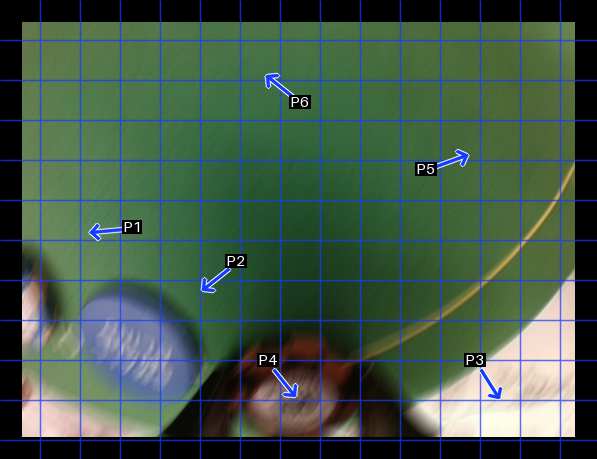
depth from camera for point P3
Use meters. About 0.105 m
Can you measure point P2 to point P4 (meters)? About 0.044 m
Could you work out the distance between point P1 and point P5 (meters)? About 0.122 m
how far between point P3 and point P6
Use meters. About 0.167 m
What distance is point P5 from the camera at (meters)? About 0.078 m
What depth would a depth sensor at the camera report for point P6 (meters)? About 0.073 m
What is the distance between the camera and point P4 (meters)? About 0.082 m
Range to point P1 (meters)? About 0.084 m
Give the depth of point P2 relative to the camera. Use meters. About 0.088 m
